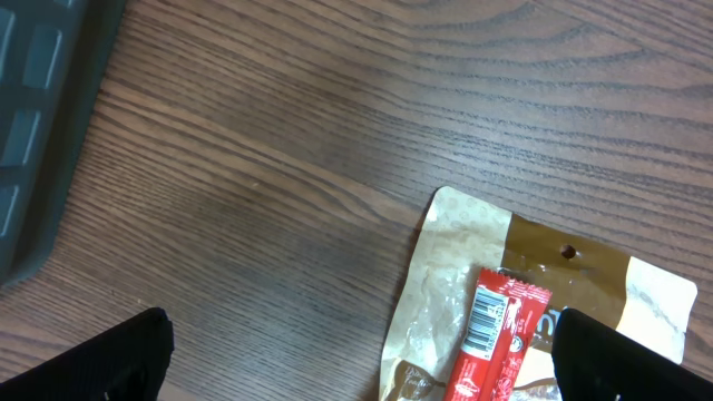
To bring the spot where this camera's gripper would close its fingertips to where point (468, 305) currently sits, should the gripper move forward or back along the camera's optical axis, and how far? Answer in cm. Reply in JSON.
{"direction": "forward", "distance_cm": 8.6}

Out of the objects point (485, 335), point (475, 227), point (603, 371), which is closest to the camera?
point (603, 371)

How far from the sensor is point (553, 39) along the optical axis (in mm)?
187

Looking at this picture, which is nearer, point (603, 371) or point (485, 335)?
point (603, 371)

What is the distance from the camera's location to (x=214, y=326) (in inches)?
8.51

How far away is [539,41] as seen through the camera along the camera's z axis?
18.8cm

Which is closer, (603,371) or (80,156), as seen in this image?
(603,371)

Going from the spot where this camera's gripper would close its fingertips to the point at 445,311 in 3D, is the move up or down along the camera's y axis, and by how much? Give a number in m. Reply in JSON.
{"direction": "down", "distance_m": 0.023}

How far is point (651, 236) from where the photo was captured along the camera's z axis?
0.196 m

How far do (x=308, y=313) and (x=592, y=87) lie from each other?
199 millimetres

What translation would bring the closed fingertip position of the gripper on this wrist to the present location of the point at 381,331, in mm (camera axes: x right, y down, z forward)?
(14, 42, 115)

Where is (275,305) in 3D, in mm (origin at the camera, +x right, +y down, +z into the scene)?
(-49, 61, 212)

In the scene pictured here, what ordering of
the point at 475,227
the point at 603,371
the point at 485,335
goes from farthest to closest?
the point at 475,227 > the point at 485,335 > the point at 603,371

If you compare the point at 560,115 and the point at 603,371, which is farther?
the point at 560,115

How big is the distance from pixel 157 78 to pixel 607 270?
0.878 ft

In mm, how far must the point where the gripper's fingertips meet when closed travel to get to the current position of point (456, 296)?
105

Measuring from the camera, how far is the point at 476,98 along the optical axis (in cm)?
19.3

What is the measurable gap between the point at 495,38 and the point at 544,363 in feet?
0.533

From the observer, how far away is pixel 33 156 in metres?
0.165

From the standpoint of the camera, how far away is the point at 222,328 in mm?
216

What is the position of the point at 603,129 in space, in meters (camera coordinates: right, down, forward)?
(0.131, -0.038, 0.191)

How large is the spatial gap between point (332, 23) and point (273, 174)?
0.087 metres

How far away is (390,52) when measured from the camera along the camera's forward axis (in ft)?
0.632

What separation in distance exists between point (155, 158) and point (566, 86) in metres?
0.230

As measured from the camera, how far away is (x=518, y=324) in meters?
0.172

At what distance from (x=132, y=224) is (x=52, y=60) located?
93 millimetres

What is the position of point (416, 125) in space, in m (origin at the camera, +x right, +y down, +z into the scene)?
(0.031, -0.041, 0.196)
